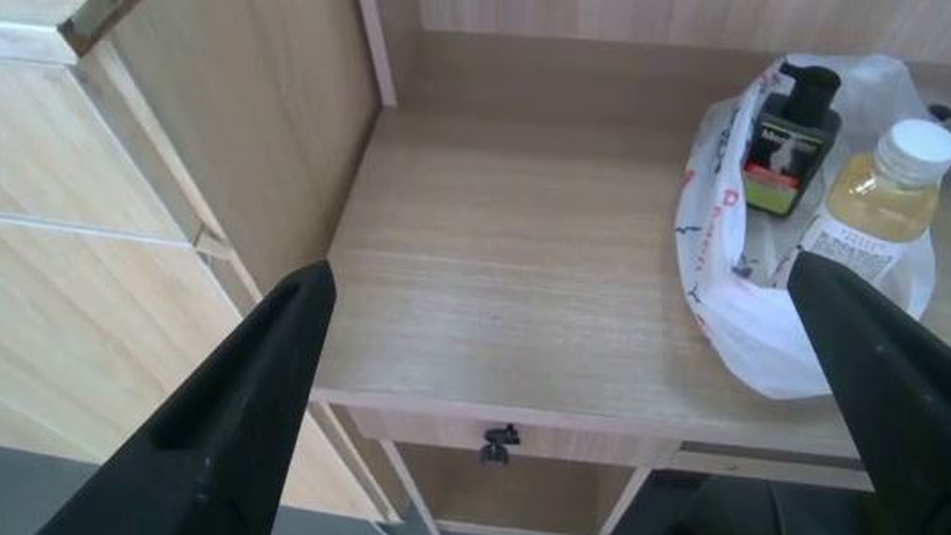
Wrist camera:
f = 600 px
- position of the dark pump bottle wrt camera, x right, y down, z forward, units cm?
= (23.9, -14.7, 47.7)
